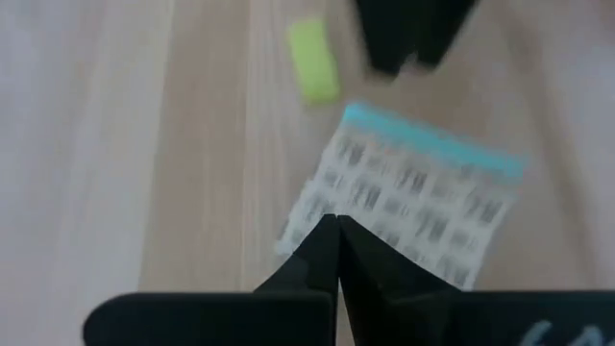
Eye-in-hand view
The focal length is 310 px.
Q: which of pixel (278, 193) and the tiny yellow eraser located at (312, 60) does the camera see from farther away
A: tiny yellow eraser located at (312, 60)
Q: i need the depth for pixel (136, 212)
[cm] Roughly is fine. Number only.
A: 15
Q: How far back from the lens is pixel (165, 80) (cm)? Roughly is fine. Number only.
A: 18
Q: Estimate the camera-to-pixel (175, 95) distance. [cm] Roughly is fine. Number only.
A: 17
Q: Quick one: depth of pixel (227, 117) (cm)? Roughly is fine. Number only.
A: 17
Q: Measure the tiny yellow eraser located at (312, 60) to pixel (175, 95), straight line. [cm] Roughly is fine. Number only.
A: 8
